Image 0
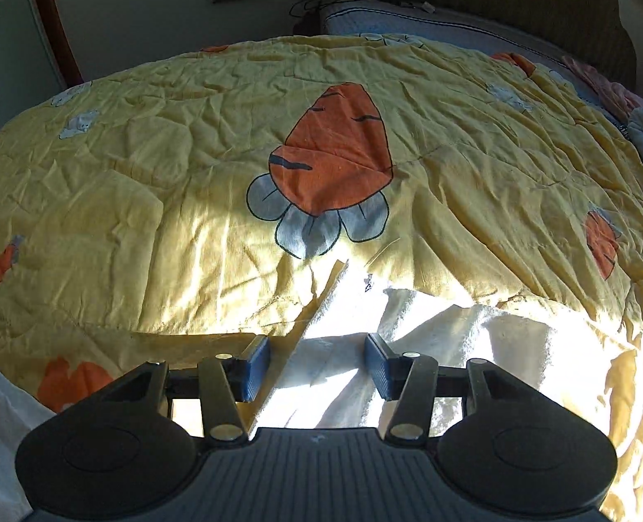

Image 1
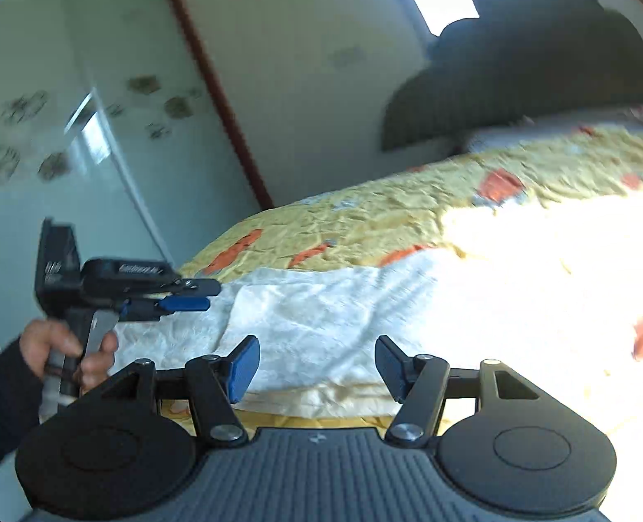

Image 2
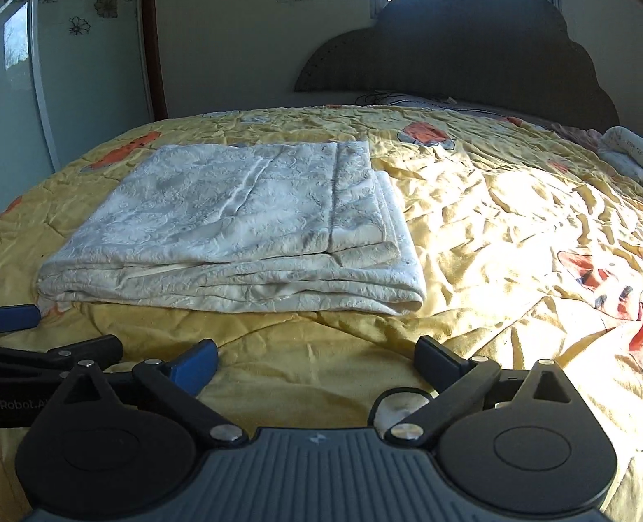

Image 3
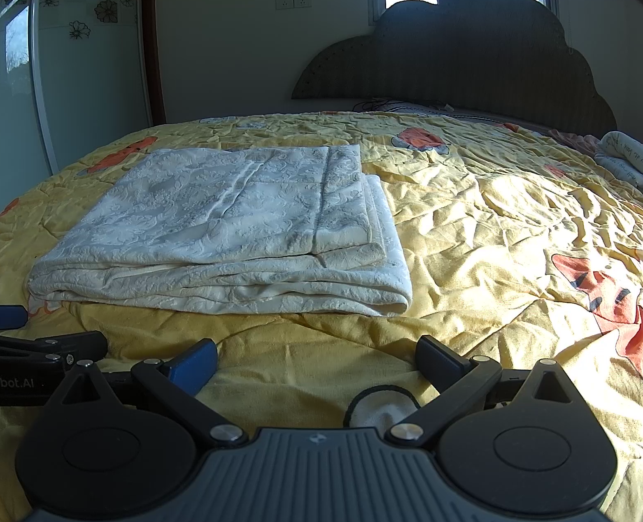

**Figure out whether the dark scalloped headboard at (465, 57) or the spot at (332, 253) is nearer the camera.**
The spot at (332, 253).

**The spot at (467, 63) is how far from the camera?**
~116.4 cm.

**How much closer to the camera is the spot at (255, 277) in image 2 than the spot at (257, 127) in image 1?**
147.6 cm.

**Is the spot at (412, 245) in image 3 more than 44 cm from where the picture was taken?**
No.

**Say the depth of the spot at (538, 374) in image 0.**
~11.9 cm.

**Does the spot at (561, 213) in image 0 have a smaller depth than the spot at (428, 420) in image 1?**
No.

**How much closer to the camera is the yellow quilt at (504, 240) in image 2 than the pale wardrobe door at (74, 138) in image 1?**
54.2 cm.

